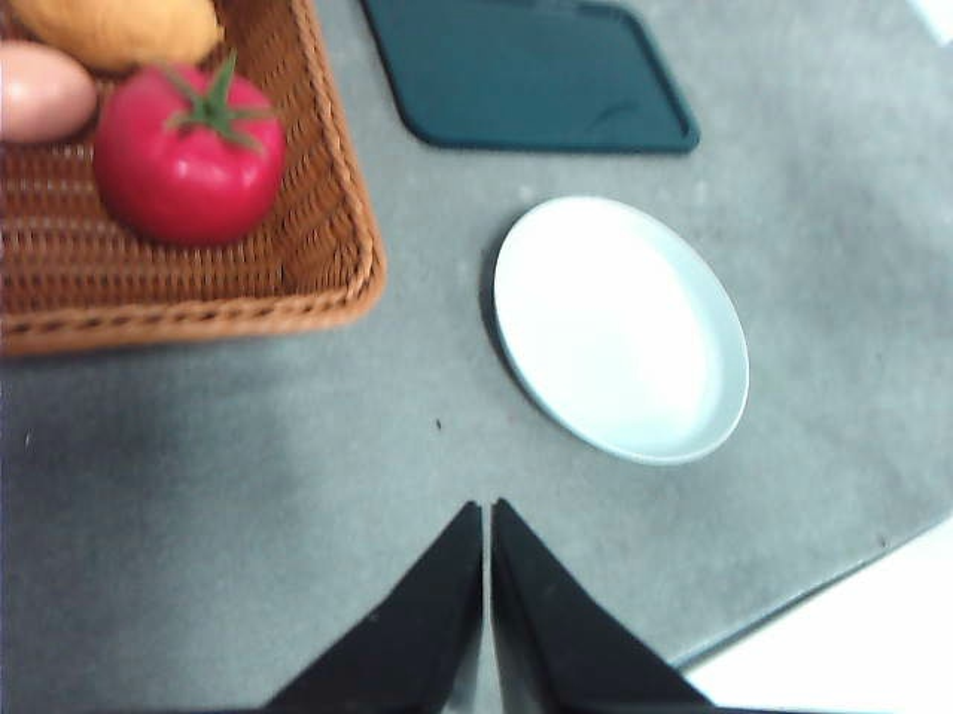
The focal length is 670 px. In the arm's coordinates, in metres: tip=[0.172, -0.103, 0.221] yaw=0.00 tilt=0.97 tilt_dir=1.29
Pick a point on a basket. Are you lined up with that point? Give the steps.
Basket: at (322, 283)
Where the gripper would land if lowered vertically: (307, 670)
Offset right in the image ~ -0.024 m (measured parallel to the ground, though from here the point appears right of the landing spot)
Offset up in the image ~ 0.161 m
Image right, in the arm's axes = (cos(yaw), sin(yaw)) = (cos(0.00), sin(0.00)) = (1.000, 0.000)
Image up, in the arm's axes = (-sin(yaw), cos(yaw)) = (0.000, 1.000)
Move = offset right * image right + offset up * image up = -0.024 * (1.000, 0.000) + 0.161 * (0.000, 1.000) = (-0.024, 0.161) m
New position = tip + move = (0.172, -0.103) + (-0.024, 0.161) = (0.148, 0.058) m
Length of the move = sqrt((-0.024)**2 + 0.161**2) = 0.163 m
Lined up (within 0.02 m)? 0.163 >= 0.02, so no
